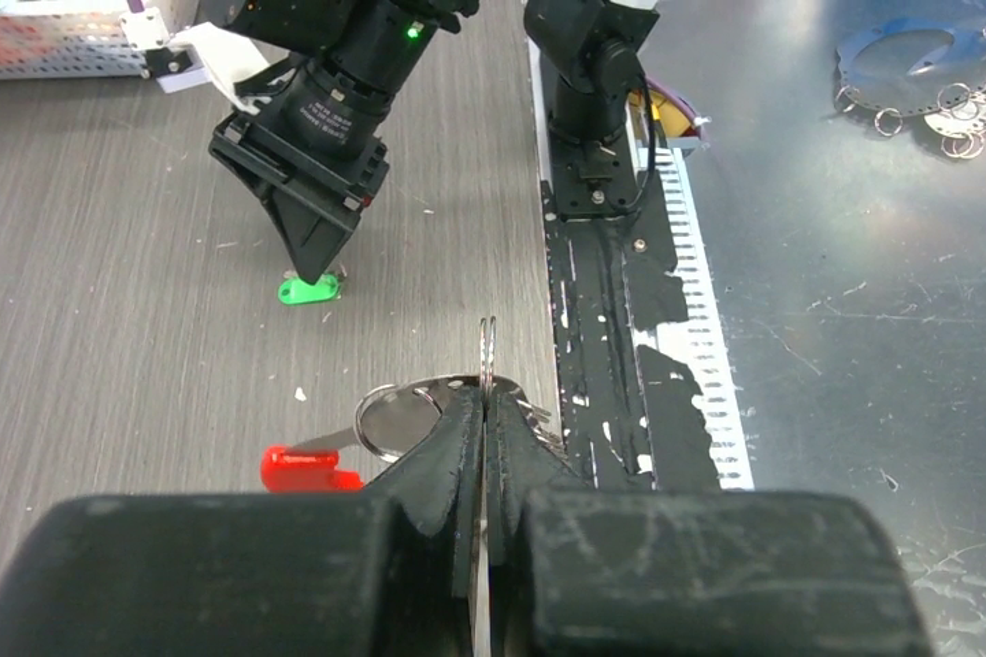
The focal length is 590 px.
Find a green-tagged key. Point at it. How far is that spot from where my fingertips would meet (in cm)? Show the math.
Where the fingertips would meet: pixel (481, 403), depth ≈ 14.9 cm
Green-tagged key: pixel (300, 293), depth ≈ 47.0 cm
Ahead = object depth − fingertip depth = 47.0 − 14.9 = 32.1 cm
Right of the fingertips ≈ -14.9 cm
Down from the fingertips ≈ -4.8 cm
Straight-line distance = √(ahead² + right² + down²) = √(32.1² + (-14.9)² + (-4.8)²) = 35.7 cm
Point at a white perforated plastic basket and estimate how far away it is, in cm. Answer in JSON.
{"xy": [49, 37], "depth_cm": 50.4}
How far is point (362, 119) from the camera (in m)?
0.354
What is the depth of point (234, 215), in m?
0.505
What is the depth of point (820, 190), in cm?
50.5
